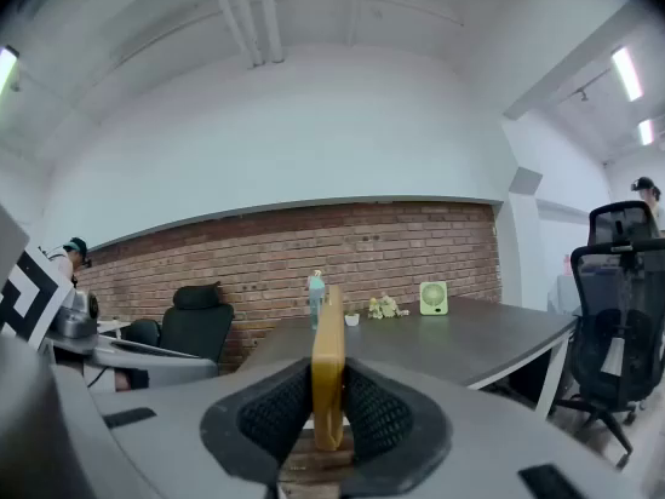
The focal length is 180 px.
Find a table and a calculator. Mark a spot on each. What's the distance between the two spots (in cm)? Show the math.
Table: at (468, 336), depth ≈ 51.0 cm
Calculator: at (328, 355), depth ≈ 9.2 cm
Offset across the image ≈ 47.7 cm
Depth offset = 51.0 - 9.2 = 41.8 cm
Straight-line distance = √(offset across the image² + depth offset²) = √(47.7² + 41.8²) = 63.4 cm
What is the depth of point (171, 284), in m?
1.033
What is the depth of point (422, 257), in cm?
113.5
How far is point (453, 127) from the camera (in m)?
1.022
